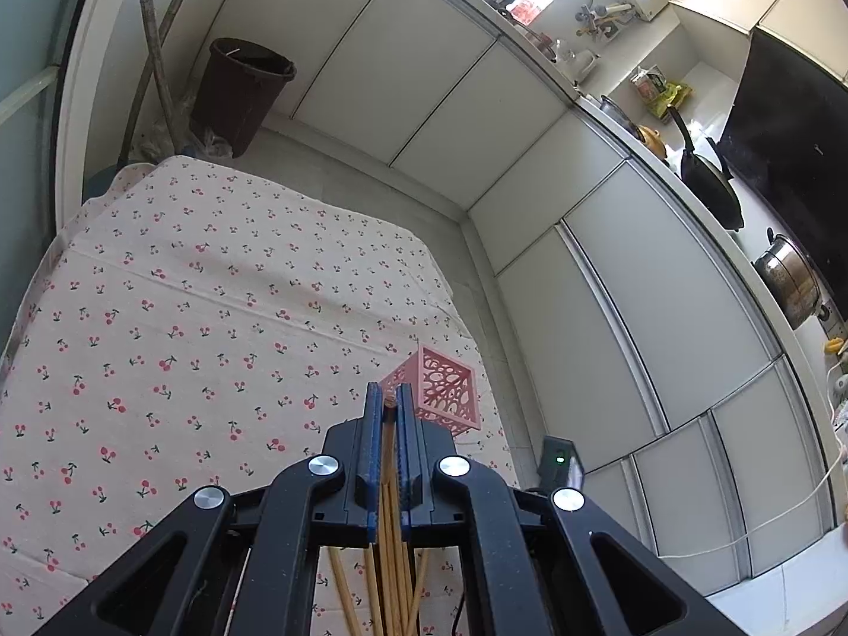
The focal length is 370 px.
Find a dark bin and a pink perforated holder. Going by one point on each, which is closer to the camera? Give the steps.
Dark bin: at (244, 76), depth ≈ 71.9 cm
Pink perforated holder: at (442, 382), depth ≈ 40.6 cm
Depths: 40.6 < 71.9
Answer: pink perforated holder
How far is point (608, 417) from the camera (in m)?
0.774
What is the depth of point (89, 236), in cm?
30.0
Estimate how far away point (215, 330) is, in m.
0.348
